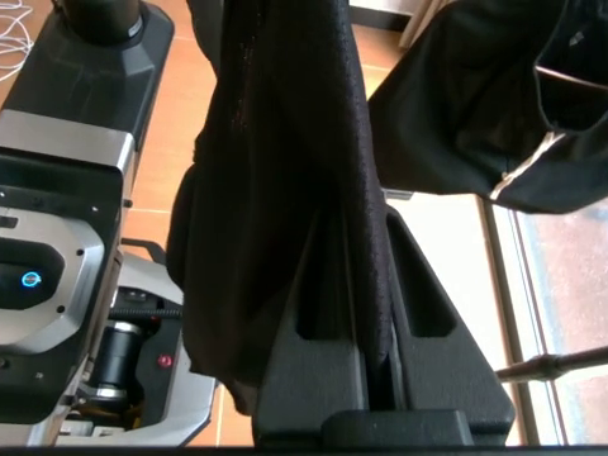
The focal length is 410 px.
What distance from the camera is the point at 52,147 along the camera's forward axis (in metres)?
0.466

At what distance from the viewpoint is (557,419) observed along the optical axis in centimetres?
119.5

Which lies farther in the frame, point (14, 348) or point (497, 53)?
point (497, 53)

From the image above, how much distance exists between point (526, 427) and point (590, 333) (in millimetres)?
350

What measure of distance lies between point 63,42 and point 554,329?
1.449 metres

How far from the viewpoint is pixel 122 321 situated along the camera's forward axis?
1.014 metres

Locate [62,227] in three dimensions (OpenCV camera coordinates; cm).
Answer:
(-25.5, -0.1, 44.2)

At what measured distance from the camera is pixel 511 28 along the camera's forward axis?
23.58 inches

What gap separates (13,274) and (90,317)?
9.0cm

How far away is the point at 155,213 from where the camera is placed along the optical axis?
134.4 cm

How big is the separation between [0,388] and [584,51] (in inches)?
32.56

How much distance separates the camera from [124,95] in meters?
0.508

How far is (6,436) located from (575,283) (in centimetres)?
144.8

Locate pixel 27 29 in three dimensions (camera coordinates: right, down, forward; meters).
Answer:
(-1.117, -0.801, 1.688)

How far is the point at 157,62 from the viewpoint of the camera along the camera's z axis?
1.778 ft

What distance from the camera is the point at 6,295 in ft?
1.364

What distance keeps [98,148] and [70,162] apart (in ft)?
0.108

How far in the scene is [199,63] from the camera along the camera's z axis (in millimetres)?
1613

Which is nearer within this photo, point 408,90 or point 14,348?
point 14,348

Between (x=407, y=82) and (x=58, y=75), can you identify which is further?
(x=407, y=82)

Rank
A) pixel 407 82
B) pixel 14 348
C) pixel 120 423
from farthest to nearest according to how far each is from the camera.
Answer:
pixel 120 423, pixel 407 82, pixel 14 348

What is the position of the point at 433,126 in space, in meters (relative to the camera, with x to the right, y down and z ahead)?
(0.226, -0.178, 0.701)

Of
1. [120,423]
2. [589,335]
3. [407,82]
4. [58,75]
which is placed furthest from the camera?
[589,335]
